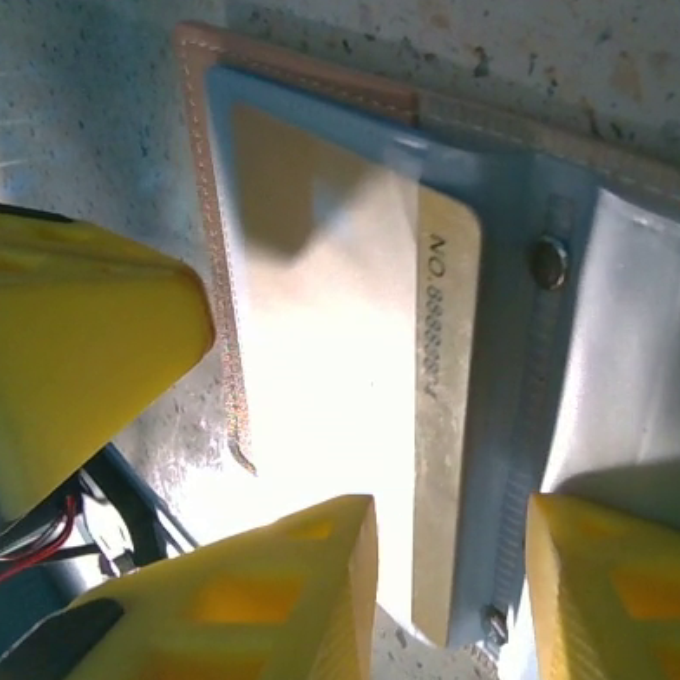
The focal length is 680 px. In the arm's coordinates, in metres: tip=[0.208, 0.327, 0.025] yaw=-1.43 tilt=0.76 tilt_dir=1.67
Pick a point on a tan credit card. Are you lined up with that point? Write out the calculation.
Tan credit card: at (356, 261)
Spot straight below the gripper: (482, 503)
Gap right in the picture ≈ -0.024 m
Gap up in the picture ≈ 0.032 m
Picture right, in the arm's axes = (cos(yaw), sin(yaw)) = (cos(-1.43), sin(-1.43)) = (0.140, -0.990)
Picture up, in the arm's axes = (-sin(yaw), cos(yaw)) = (0.990, 0.140)
Move = gap right × picture right + gap up × picture up = -0.024 × (0.140, -0.990) + 0.032 × (0.990, 0.140) = (0.028, 0.028) m
Goal = tip + move = (0.208, 0.327) + (0.028, 0.028) = (0.236, 0.355) m
Length of the move = √(0.028² + 0.028²) = 0.040 m
Lined up (within 0.02 m)? 0.040 ≥ 0.02, so no
